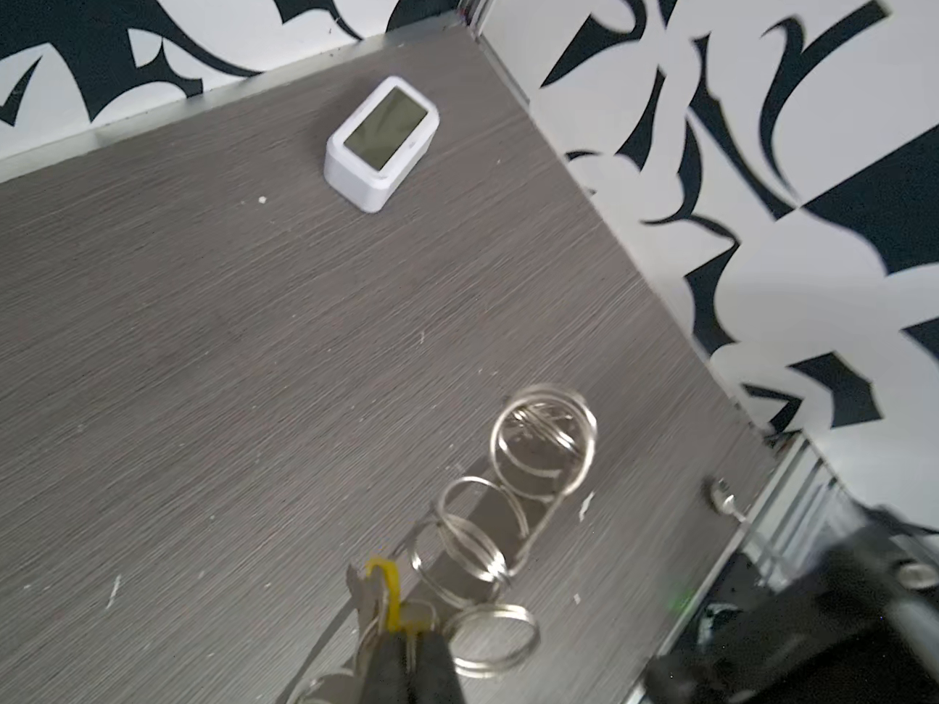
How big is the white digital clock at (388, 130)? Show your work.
Real size ≈ 14.3 cm
Endpoints: (340, 193), (418, 92)
Size in the image = √((418 − 340)² + (193 − 92)²) = 128 px
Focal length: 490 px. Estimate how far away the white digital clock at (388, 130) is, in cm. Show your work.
Distance from the camera = focal length × real size ÷ size in the image = 490 × 14.3 ÷ 128 = 54.7 cm
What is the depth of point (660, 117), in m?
0.610
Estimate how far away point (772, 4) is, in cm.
48.5
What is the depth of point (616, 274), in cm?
64.3
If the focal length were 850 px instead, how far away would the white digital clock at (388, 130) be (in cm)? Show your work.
Distance from the camera = focal length × real size ÷ size in the image = 850 × 14.3 ÷ 128 = 95.0 cm
